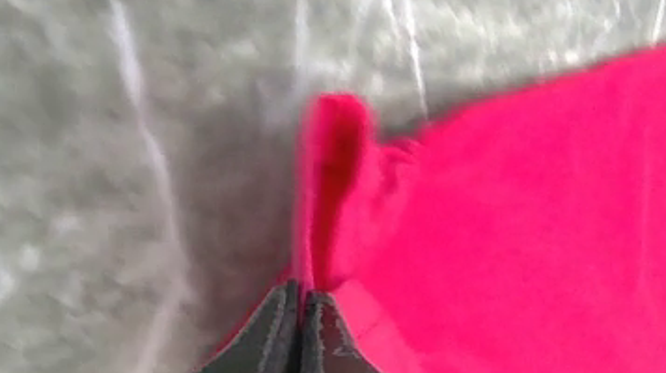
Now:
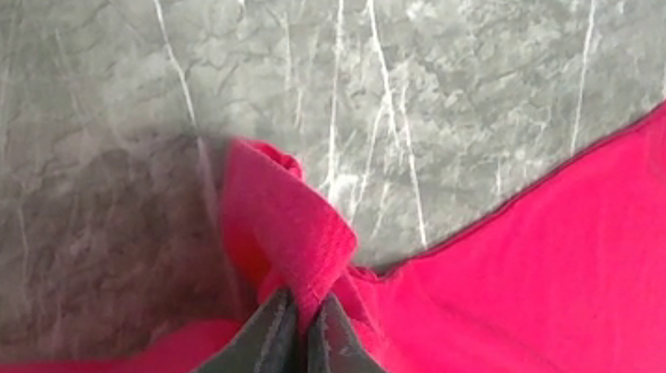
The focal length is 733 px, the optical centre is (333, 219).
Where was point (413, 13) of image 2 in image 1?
out of view
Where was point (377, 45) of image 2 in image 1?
out of view
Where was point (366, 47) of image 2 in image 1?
out of view
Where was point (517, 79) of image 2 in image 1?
out of view
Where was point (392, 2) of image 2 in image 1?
out of view
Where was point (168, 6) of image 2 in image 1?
out of view
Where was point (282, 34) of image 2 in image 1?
out of view
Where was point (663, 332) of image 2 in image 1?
out of view
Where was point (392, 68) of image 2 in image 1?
out of view
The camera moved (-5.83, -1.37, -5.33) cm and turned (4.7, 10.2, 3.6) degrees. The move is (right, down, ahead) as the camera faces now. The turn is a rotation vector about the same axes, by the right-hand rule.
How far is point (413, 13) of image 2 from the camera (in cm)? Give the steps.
Match in image 1: out of view, so can't triangulate
Estimated depth: about 32.5 cm
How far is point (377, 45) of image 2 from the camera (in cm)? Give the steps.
Match in image 1: out of view, so can't triangulate
Estimated depth: about 31.1 cm
